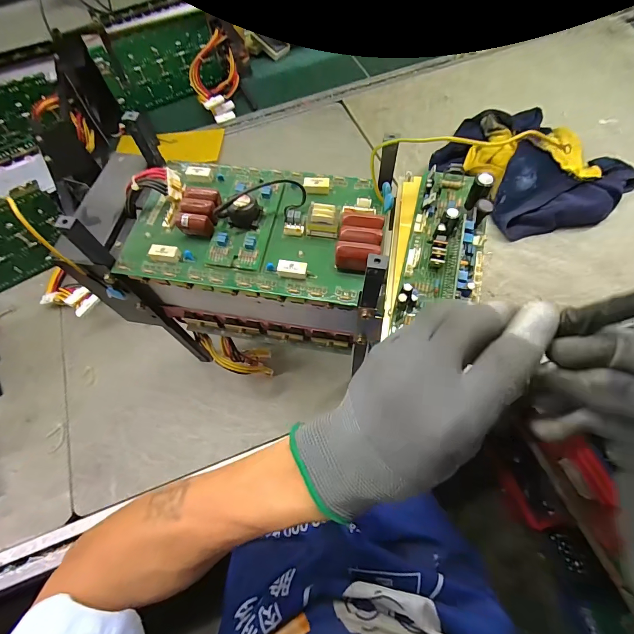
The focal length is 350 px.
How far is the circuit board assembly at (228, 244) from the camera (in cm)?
36.2
